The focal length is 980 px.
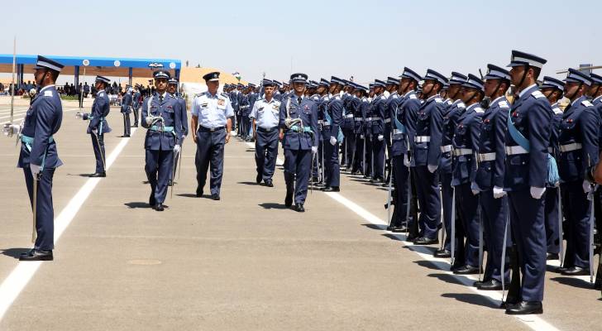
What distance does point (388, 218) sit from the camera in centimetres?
1309

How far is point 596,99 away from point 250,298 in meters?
4.65

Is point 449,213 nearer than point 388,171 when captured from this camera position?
Yes

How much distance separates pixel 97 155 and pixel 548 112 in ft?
42.8

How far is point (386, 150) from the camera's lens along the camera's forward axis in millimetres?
20094

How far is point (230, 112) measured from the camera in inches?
631

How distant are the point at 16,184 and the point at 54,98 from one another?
7.98 m

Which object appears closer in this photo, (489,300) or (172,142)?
(489,300)

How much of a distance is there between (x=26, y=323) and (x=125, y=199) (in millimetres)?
8599

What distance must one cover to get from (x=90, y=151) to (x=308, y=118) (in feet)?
43.5

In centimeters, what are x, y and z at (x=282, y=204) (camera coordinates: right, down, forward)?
(-29, 62, 1545)

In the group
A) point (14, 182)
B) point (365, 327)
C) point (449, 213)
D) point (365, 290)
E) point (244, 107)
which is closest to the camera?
point (365, 327)

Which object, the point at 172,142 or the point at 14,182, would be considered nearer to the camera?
the point at 172,142

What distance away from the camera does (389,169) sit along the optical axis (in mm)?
18188

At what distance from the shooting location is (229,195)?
16.6 m

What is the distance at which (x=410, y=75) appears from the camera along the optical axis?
41.3 ft

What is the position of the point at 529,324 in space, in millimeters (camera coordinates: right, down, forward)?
(1740, 1212, 7453)

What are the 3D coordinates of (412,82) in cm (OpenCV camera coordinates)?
(143, -106, 1255)

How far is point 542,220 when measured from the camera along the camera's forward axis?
793 cm

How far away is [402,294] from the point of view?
854cm

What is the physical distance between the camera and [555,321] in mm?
7578

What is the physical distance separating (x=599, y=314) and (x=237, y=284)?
3118 mm

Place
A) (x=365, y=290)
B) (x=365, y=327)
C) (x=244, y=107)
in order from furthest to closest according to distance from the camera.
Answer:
(x=244, y=107)
(x=365, y=290)
(x=365, y=327)
